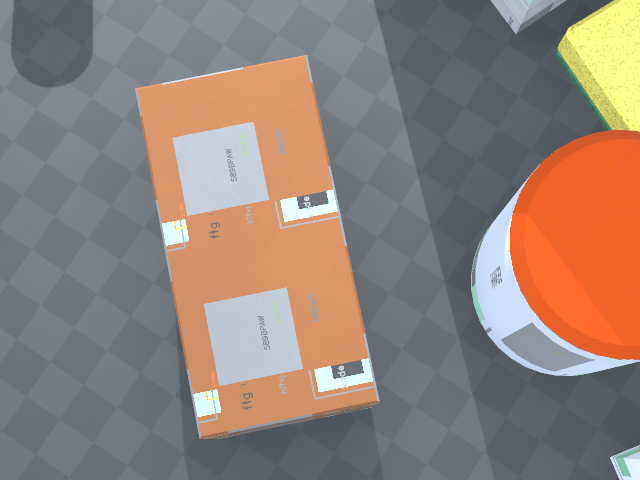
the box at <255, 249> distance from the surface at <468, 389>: 12.2 centimetres
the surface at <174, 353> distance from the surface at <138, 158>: 8.2 centimetres
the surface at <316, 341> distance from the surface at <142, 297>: 10.9 centimetres
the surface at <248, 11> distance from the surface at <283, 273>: 14.7 centimetres
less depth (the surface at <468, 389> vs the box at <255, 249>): the box at <255, 249>
